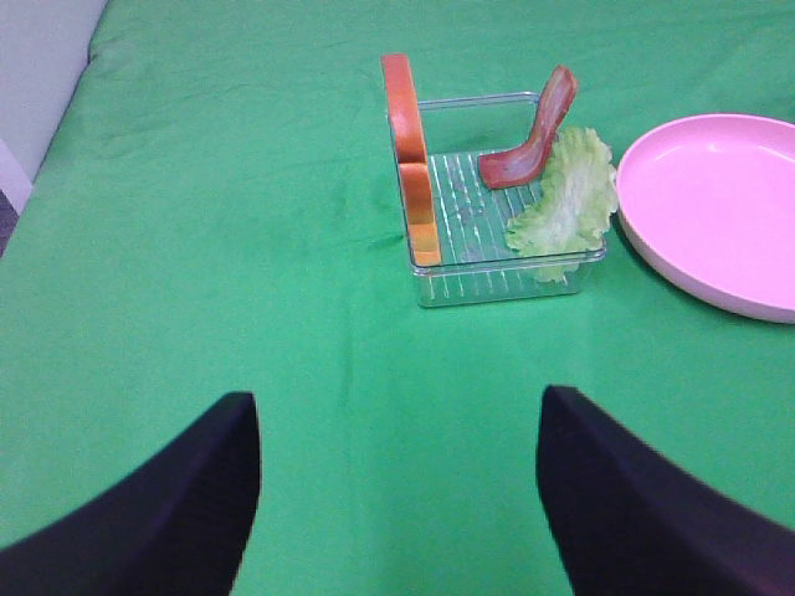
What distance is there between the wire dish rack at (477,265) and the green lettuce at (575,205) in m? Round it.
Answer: ~0.10m
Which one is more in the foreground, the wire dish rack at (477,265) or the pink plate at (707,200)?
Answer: the wire dish rack
